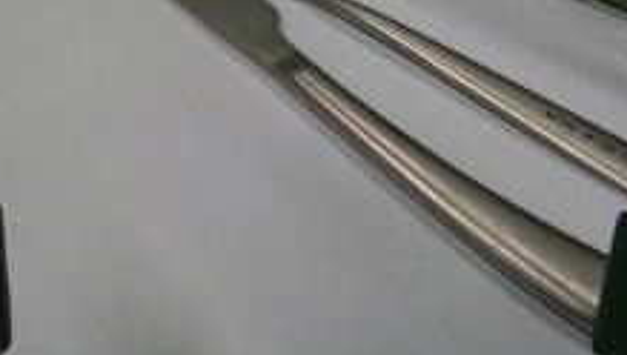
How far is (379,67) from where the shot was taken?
0.186 meters

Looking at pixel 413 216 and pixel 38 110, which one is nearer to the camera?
pixel 413 216

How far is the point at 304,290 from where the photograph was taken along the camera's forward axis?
14.3cm

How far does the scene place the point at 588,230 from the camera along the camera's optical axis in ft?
0.489

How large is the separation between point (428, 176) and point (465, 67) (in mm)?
41

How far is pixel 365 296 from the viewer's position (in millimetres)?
141

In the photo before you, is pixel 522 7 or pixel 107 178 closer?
pixel 107 178

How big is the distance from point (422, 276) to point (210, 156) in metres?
0.064

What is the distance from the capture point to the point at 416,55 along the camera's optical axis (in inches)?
7.37

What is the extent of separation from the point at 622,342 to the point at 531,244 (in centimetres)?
6.4

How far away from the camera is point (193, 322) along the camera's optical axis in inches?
5.46

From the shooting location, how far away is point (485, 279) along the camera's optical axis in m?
0.143

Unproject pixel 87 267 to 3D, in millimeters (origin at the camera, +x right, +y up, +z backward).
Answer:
(-56, -22, -149)

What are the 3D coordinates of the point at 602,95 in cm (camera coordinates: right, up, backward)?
(7.6, 2.2, -17.6)

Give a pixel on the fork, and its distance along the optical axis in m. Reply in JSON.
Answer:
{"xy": [430, 52], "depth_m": 0.187}

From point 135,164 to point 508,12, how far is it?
0.122 metres

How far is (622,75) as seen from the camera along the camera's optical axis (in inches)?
7.09

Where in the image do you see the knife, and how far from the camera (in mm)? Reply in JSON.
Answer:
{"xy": [376, 130], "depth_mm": 169}
